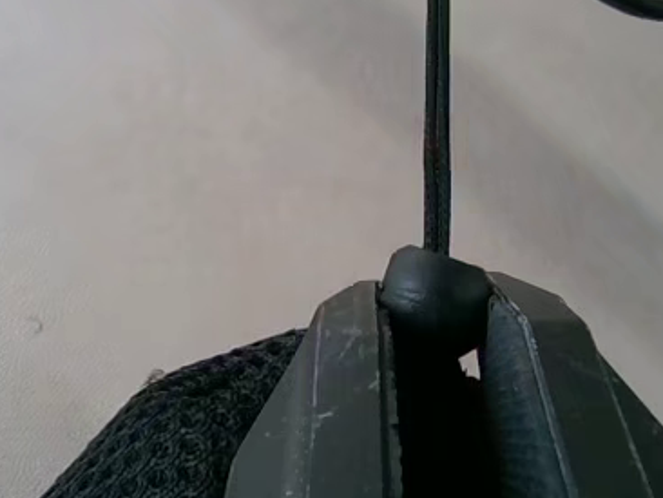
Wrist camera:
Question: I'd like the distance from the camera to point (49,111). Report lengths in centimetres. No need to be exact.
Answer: about 17 centimetres

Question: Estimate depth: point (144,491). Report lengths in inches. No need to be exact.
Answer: about 3 inches

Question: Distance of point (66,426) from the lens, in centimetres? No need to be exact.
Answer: about 13 centimetres

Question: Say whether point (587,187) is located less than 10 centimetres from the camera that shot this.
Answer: no

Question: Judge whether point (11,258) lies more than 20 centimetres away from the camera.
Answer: no

